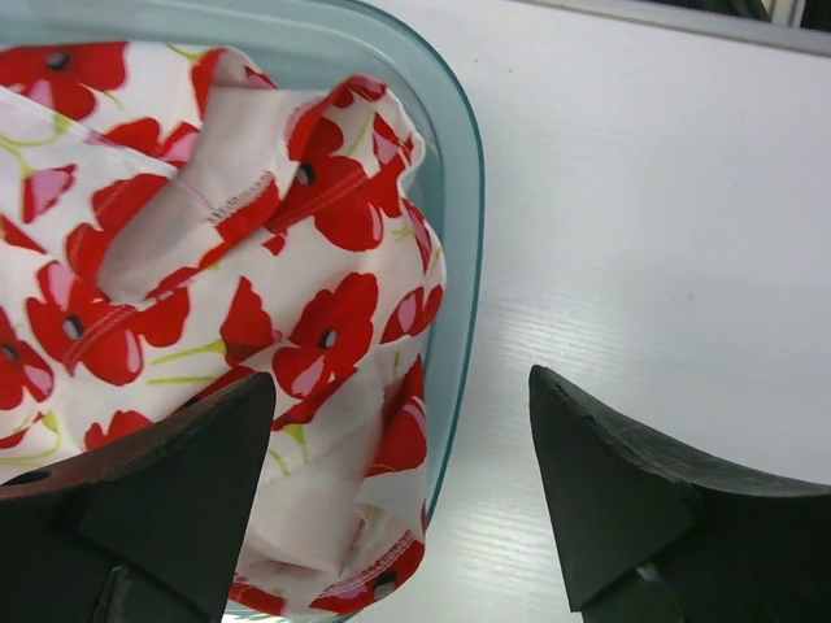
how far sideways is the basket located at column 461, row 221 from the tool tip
Right 28 millimeters.
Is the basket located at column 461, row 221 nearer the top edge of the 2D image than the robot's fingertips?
Yes.
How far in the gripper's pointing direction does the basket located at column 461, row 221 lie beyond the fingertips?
126 millimeters.
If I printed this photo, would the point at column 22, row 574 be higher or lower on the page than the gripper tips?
Lower.
